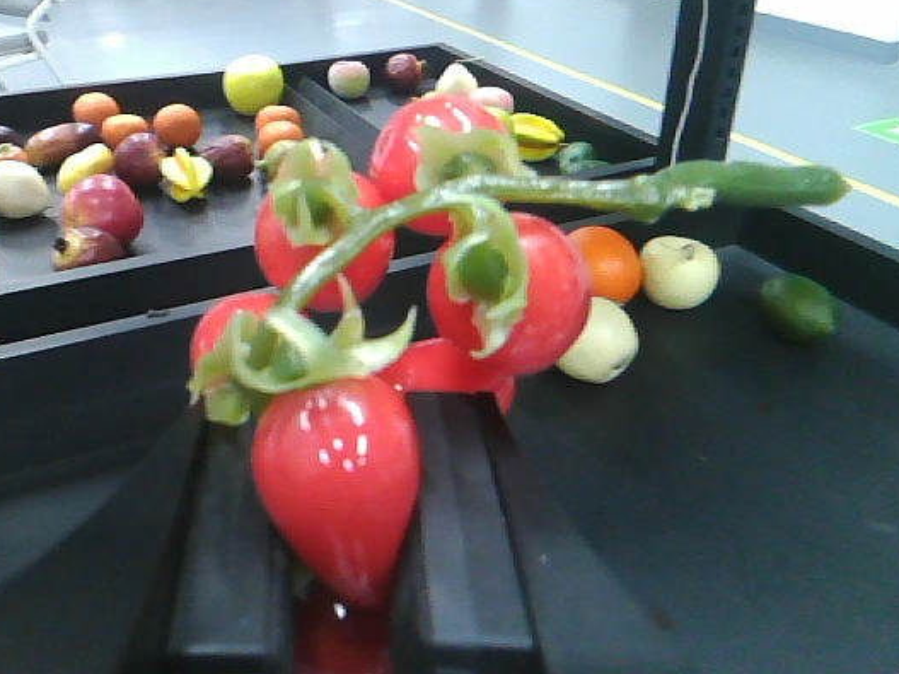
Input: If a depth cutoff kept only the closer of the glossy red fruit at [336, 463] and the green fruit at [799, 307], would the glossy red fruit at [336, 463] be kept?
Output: Yes
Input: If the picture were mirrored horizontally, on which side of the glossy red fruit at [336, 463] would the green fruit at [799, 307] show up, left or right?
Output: Left
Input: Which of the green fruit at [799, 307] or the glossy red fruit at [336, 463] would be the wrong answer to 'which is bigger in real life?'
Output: The glossy red fruit
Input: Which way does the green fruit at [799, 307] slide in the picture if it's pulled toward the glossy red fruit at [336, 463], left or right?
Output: Left
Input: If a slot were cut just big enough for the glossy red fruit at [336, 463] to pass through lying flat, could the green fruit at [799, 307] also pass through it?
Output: No
